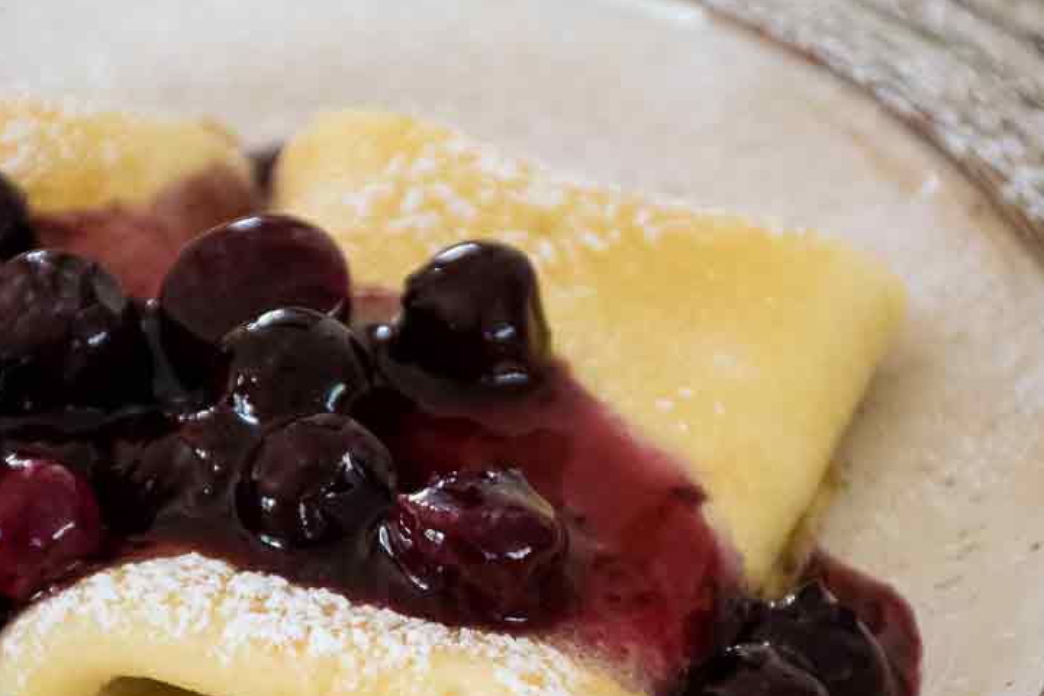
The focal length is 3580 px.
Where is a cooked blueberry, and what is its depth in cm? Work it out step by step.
Location: (248, 282)
Opposite edges: (160, 315), (337, 245)
Apparent size = sqrt((337 - 160)**2 + (315 - 245)**2) = 190 px
Physical size ~ 1.6 cm
Distance = focal length * physical size / apparent size = 3580 * 1.6 / 190 = 30.1 cm
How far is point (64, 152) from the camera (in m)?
0.338
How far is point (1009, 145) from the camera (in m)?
0.349
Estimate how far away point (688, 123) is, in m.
0.366
